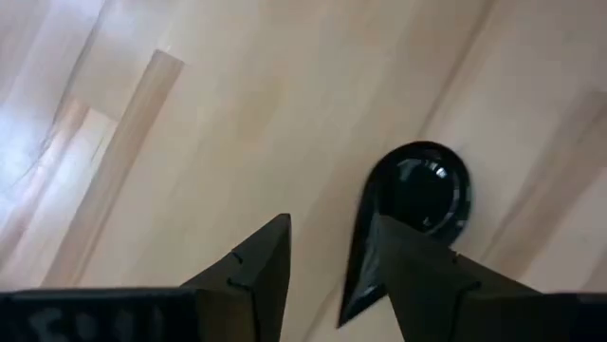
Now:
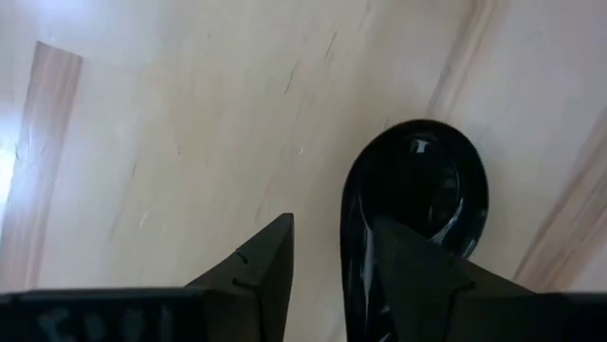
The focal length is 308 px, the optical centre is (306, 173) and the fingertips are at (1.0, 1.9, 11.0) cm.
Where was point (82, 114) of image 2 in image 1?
[165, 117]
